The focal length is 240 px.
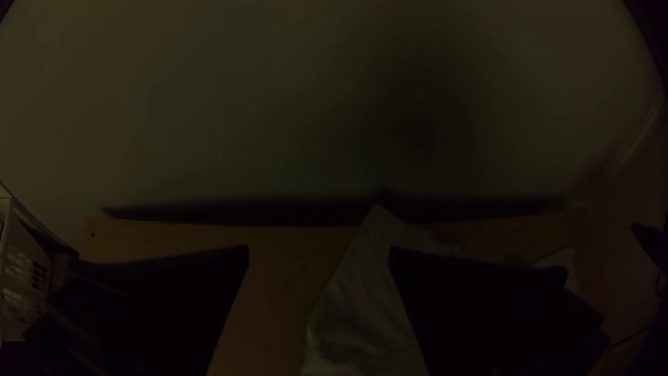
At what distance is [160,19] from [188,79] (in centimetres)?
6.4

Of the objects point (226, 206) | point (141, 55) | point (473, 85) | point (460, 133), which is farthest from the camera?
point (226, 206)

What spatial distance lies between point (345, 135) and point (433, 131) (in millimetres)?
100

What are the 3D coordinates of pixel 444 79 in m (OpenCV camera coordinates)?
(0.120, -0.107, 0.189)

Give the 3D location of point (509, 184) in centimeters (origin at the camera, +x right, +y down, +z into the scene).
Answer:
(32.6, -1.0, 31.8)

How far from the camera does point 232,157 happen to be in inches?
9.55

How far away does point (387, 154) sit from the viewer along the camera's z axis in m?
0.258

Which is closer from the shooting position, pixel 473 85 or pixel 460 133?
pixel 473 85

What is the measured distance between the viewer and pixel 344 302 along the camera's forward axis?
0.252 m

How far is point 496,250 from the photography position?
312 mm

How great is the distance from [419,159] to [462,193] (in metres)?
0.122

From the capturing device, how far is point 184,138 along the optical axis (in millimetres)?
216

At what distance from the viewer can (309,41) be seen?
0.528 feet

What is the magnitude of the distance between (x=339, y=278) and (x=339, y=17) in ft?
0.864

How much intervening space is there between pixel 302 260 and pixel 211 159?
156 mm

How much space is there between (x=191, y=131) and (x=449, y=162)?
30.0 centimetres

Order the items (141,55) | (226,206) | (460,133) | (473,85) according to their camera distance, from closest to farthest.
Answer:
(141,55) < (473,85) < (460,133) < (226,206)

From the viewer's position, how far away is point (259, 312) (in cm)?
23.6

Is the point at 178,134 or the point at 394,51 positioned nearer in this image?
the point at 394,51

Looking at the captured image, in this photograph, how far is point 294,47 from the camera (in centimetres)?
16.4

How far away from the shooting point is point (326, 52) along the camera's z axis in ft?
0.556

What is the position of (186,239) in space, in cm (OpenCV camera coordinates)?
(-17.2, 6.3, 27.5)
